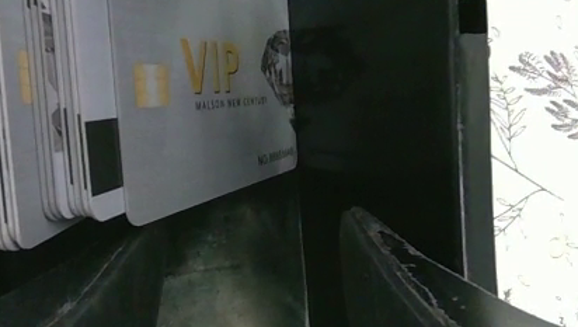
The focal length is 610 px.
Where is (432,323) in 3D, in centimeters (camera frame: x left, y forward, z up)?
(-1.8, 7.8, -2.0)

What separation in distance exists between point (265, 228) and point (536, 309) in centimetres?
11.8

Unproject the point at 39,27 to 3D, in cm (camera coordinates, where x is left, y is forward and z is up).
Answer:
(3.9, 9.2, 2.1)

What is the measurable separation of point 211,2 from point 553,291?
0.586 feet

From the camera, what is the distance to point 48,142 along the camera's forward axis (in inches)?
3.69

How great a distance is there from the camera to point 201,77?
0.445 ft

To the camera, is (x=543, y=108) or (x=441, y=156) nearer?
(x=441, y=156)

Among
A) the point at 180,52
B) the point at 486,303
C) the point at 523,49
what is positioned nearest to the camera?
the point at 486,303

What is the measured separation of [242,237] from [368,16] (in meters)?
0.078

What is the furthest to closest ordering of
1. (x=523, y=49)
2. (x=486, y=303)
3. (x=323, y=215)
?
1. (x=523, y=49)
2. (x=323, y=215)
3. (x=486, y=303)

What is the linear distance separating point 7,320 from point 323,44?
10.9 centimetres

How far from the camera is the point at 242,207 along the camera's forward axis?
0.183 metres

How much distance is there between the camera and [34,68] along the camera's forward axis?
9.1 centimetres

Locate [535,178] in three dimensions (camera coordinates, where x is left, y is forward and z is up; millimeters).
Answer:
(-91, 231, -6)

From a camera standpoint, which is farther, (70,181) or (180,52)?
(180,52)

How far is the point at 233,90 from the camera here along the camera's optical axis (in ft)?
0.488

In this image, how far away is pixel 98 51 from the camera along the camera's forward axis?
102 millimetres

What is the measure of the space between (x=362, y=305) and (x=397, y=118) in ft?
0.146

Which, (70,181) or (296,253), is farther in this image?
(296,253)

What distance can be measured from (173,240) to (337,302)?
0.052 meters

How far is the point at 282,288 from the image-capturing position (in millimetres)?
191

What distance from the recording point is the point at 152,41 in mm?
117

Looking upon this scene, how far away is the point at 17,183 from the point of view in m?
0.088
